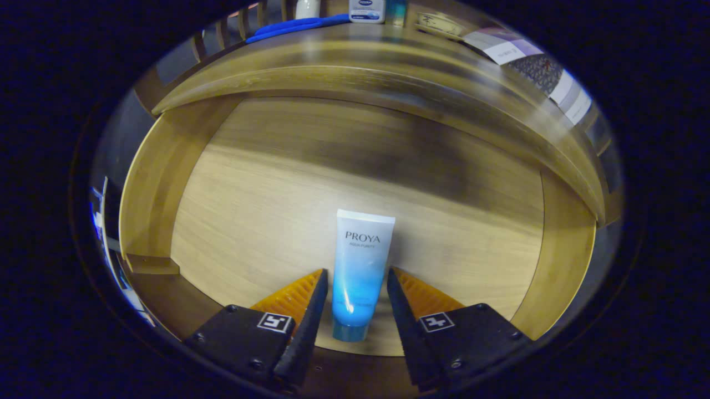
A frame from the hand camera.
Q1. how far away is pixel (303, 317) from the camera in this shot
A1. approximately 7.6 centimetres

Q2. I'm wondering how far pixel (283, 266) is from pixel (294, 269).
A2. approximately 1.1 centimetres

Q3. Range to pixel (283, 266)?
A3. approximately 13.5 centimetres

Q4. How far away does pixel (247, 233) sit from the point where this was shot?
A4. approximately 14.1 centimetres

